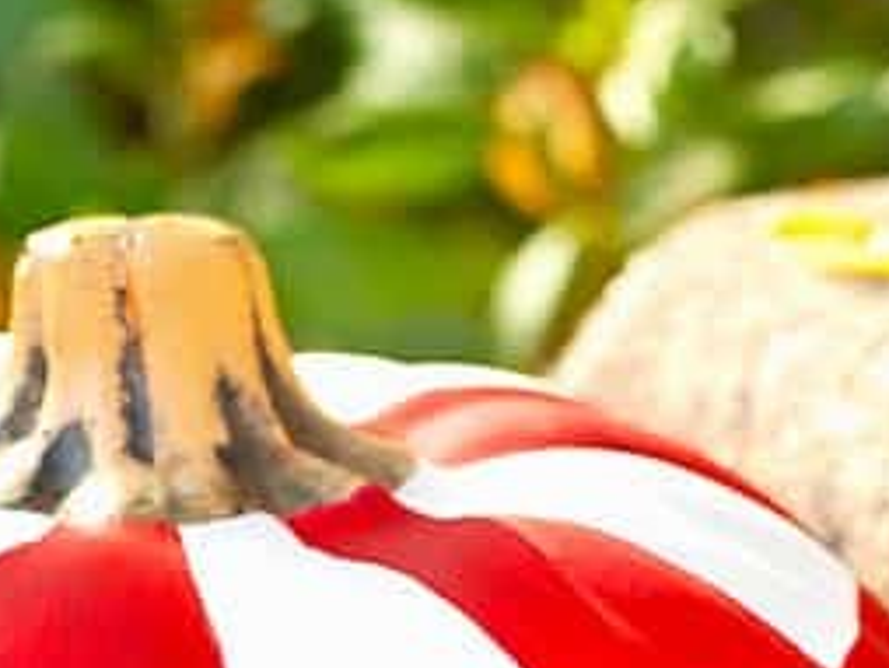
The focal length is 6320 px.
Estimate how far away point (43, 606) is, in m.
0.837
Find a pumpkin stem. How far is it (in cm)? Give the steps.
Location: (155, 386)
Endpoints: (12, 351), (407, 452)
Size in pixels = √((407 − 12)² + (452 − 351)²) = 408 px
Physical size ≈ 5.6 cm
Distance from the camera = focal length × physical size / size in pixels = 6320 × 5.6 / 408 = 86.7 cm
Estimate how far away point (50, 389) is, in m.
0.878
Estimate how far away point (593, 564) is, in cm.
86.6
